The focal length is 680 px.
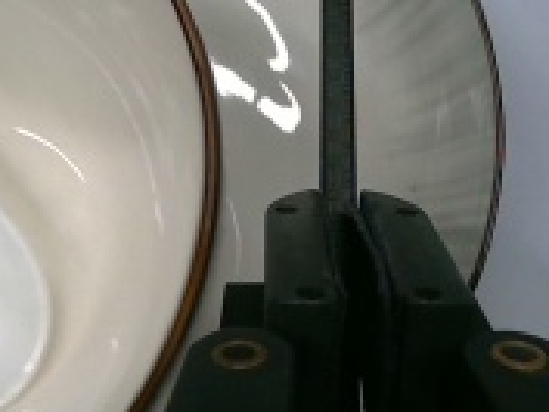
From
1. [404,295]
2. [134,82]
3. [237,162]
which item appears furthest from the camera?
[237,162]

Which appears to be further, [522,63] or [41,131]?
[522,63]

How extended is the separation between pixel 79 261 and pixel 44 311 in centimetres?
1.3

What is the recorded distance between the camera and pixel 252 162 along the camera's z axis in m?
0.153

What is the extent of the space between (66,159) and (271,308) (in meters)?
0.082

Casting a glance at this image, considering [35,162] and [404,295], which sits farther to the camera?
[35,162]

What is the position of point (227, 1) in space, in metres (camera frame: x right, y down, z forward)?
(-0.011, -0.049, 0.162)

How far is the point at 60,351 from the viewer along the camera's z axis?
13.5cm

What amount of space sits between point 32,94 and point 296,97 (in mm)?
57

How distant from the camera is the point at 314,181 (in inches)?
5.97

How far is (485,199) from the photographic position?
0.136 m

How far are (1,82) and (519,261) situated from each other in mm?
121

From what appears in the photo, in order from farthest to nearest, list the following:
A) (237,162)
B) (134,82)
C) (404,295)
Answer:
(237,162) → (134,82) → (404,295)

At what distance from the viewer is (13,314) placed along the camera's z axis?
0.132 metres

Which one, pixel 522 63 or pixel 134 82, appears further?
pixel 522 63

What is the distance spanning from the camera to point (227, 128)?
15.5cm

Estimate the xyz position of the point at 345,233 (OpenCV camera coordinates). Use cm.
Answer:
(1.1, 0.4, 9.9)

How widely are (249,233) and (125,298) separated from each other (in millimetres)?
30

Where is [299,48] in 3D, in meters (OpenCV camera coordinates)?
(0.006, -0.037, 0.159)

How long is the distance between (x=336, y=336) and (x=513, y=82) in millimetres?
112

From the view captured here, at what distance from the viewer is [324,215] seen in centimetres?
9.8

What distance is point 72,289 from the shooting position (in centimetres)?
13.9

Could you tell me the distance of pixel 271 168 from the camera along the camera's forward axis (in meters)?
0.152
